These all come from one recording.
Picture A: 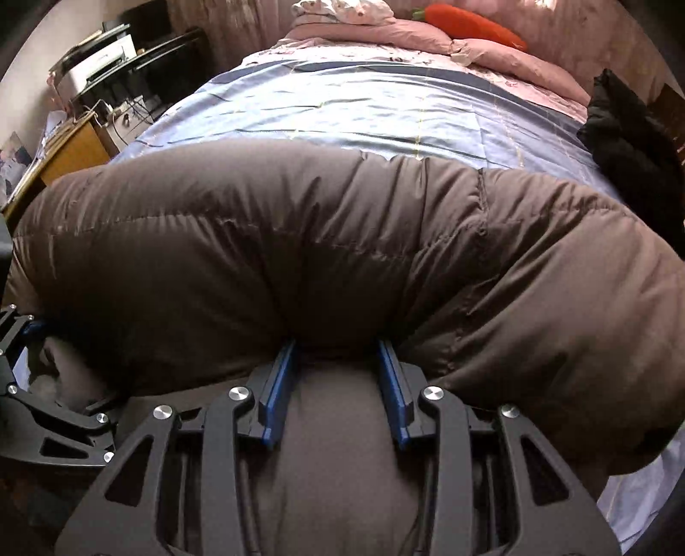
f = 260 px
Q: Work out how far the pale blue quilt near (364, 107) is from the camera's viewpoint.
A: approx. 31.9 centimeters
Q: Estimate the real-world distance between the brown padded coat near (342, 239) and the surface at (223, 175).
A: approx. 5.4 centimeters
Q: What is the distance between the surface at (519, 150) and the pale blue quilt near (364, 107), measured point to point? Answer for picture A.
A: approx. 24.2 centimeters
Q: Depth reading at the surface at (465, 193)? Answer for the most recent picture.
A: approx. 9.3 centimeters
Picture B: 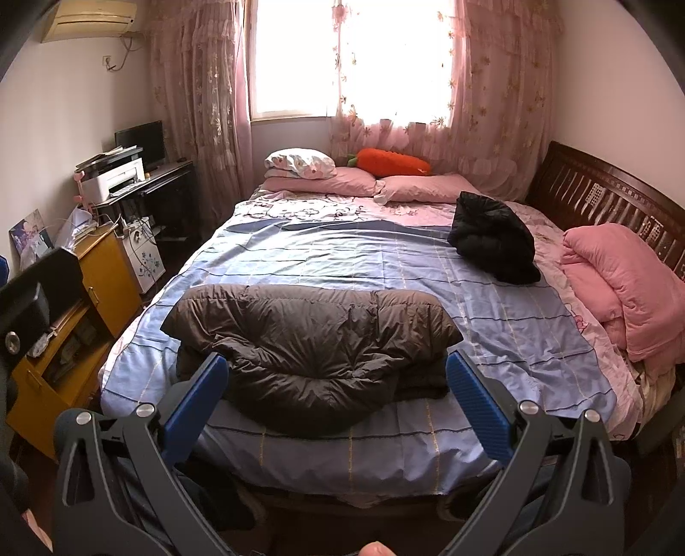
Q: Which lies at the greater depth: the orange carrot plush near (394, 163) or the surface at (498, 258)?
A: the orange carrot plush near (394, 163)
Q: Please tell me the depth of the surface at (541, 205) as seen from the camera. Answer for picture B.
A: approx. 139.3 centimeters
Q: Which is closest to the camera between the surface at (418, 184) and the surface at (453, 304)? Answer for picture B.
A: the surface at (453, 304)
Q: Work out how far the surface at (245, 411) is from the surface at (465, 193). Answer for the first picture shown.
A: approx. 11.1 centimeters
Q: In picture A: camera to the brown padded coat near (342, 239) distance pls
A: approx. 9.5 centimeters
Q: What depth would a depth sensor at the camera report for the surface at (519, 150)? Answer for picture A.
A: approx. 29.1 centimeters
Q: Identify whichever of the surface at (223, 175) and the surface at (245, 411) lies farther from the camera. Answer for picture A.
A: the surface at (223, 175)
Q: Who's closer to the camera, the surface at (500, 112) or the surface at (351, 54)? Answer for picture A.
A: the surface at (500, 112)
